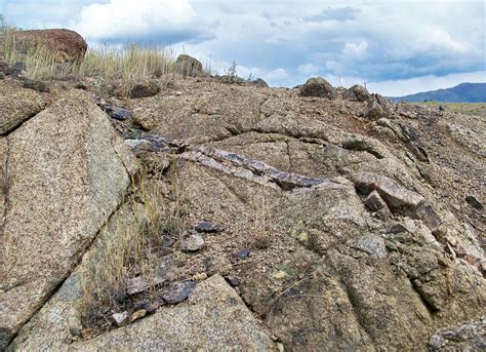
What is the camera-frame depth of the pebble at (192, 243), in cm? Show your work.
Edges: (181, 243), (204, 243)
Actual size parallel to the image plane ≈ 22.2 cm
Size in the image = 204 − 181 = 23 px
Focal length ≈ 520 px
Depth = focal length × actual size / size in the image = 520 × 22.2 / 23 = 501.9 cm
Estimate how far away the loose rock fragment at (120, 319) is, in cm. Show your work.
Edges: (111, 318), (129, 318)
Actual size parallel to the image plane ≈ 14.4 cm
Size in the image = 129 − 111 = 18 px
Depth = focal length × actual size / size in the image = 520 × 14.4 / 18 = 416.0 cm
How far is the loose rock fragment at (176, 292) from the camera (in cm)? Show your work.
Edges: (164, 301), (193, 281)
Actual size parallel to the image plane ≈ 29.3 cm
Size in the image = √((193 − 164)² + (301 − 281)²) = 35 px
Depth = focal length × actual size / size in the image = 520 × 29.3 / 35 = 435.3 cm
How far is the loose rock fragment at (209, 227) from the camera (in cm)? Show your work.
Edges: (194, 227), (223, 227)
Actual size parallel to the image plane ≈ 28.3 cm
Size in the image = 223 − 194 = 29 px
Depth = focal length × actual size / size in the image = 520 × 28.3 / 29 = 507.4 cm
